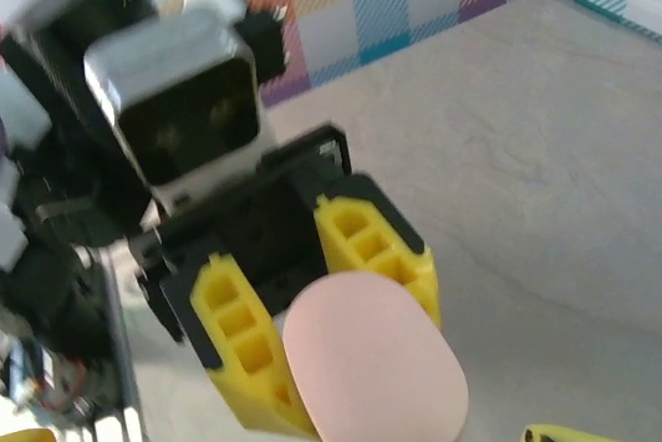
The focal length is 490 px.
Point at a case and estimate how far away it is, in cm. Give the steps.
Location: (376, 380)
Edges: (305, 405), (442, 337)
Apparent size = sqrt((442 - 305)^2 + (405 - 337)^2) = 153 px
Real size: about 4.0 cm
Depth = focal length * real size / apparent size = 490 * 4.0 / 153 = 12.8 cm
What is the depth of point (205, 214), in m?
0.18
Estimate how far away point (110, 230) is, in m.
0.29
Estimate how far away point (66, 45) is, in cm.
18.7
